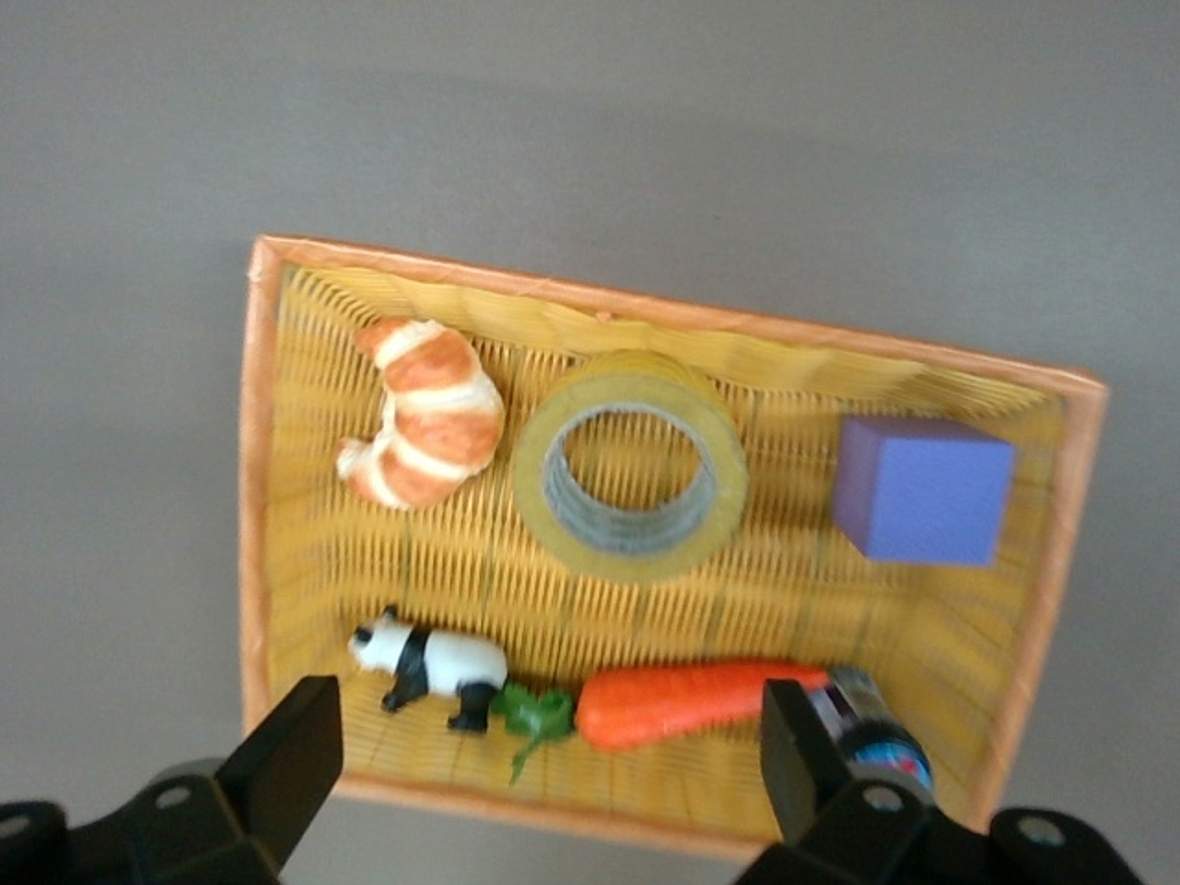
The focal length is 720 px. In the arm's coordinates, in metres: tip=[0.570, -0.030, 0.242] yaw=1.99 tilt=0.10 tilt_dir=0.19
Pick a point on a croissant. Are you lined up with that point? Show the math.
Croissant: at (439, 432)
Going straight down, the gripper lands at: (587, 480)
Gap right in the picture ≈ -0.068 m
Gap up in the picture ≈ 0.036 m
Picture right, in the arm's axes = (cos(yaw), sin(yaw)) = (cos(1.99), sin(1.99)) = (-0.407, 0.913)
Picture up, in the arm's axes = (-sin(yaw), cos(yaw)) = (-0.913, -0.407)
Move = gap right × picture right + gap up × picture up = -0.068 × (-0.407, 0.913) + 0.036 × (-0.913, -0.407) = (-0.005, -0.077) m
Target = tip + move = (0.570, -0.030) + (-0.005, -0.077) = (0.565, -0.107) m
Distance to move = √((-0.005)² + (-0.077)²) = 0.077 m
Lined up (within 0.02 m)? 0.077 ≥ 0.02, so no
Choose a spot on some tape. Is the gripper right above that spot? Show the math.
Tape: at (600, 539)
Going straight down, the gripper lands at: (587, 480)
Gap right in the picture ≈ 0.008 m
Gap up in the picture ≈ -0.022 m
Picture right, in the arm's axes = (cos(yaw), sin(yaw)) = (cos(1.99), sin(1.99)) = (-0.407, 0.913)
Picture up, in the arm's axes = (-sin(yaw), cos(yaw)) = (-0.913, -0.407)
Move = gap right × picture right + gap up × picture up = 0.008 × (-0.407, 0.913) + (-0.022) × (-0.913, -0.407) = (0.017, 0.016) m
Target = tip + move = (0.570, -0.030) + (0.017, 0.016) = (0.587, -0.014) m
Distance to move = √(0.017² + 0.016²) = 0.023 m
Lined up (within 0.02 m)? 0.023 ≥ 0.02, so no
